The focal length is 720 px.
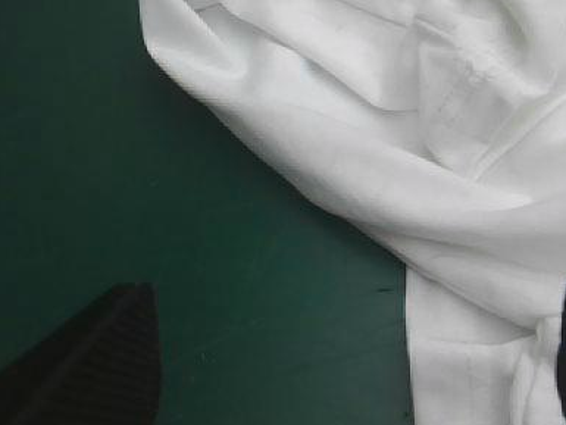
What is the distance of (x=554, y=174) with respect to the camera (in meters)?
0.236

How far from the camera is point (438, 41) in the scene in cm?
27.0

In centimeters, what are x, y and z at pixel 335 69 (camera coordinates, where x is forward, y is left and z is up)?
(27.0, -2.0, 5.4)

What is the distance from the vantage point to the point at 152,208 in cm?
26.3

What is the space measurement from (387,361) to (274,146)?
0.281 ft

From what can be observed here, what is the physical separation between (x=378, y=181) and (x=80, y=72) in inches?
5.21

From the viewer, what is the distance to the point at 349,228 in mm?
248

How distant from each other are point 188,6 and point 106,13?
1.41 inches

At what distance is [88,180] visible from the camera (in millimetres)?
272

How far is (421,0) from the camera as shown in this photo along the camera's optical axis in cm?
28.2

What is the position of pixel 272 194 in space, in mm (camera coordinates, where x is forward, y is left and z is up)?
(258, 4, 6)

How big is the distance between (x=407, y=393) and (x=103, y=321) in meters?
0.136

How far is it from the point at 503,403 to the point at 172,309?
0.107 meters

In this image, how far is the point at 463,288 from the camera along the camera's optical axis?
0.749 ft

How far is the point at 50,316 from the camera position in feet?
0.824

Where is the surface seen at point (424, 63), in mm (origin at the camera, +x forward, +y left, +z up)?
(266, -53, 56)

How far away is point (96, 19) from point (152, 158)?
0.247 ft

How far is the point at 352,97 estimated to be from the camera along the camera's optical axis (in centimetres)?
26.7
